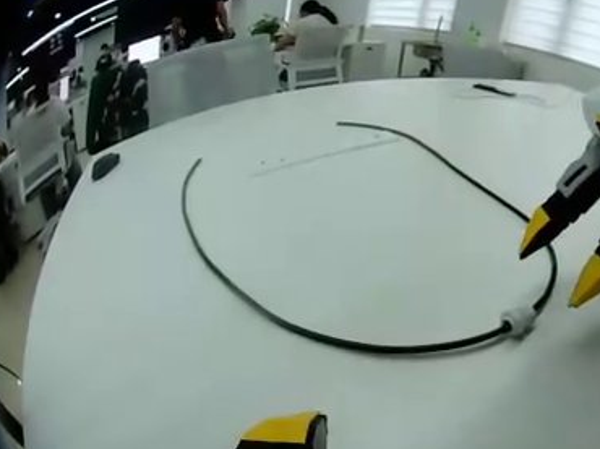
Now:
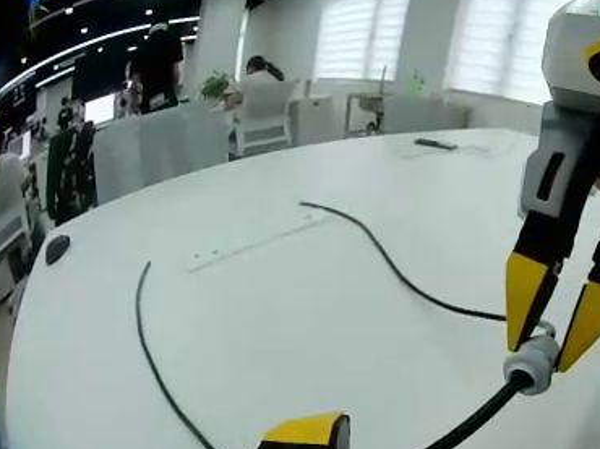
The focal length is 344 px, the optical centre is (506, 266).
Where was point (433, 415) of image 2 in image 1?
[487, 308]
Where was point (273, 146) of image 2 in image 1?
[325, 84]
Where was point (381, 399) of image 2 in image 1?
[437, 289]
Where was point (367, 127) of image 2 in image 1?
[420, 73]
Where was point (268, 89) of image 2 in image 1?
[321, 32]
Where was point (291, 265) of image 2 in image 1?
[351, 173]
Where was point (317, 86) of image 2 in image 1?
[370, 32]
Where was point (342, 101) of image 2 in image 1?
[396, 47]
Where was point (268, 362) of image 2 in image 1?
[324, 250]
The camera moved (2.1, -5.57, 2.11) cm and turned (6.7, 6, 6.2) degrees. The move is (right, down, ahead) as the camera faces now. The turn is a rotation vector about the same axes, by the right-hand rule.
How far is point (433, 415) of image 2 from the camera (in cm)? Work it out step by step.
Match in image 1: (487, 308)
Lens distortion: too large to triangulate
Estimated depth ~ 28.3 cm
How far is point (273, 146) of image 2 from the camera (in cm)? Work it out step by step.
Match in image 1: (325, 84)
Lens distortion: too large to triangulate
Estimated depth ~ 237.0 cm
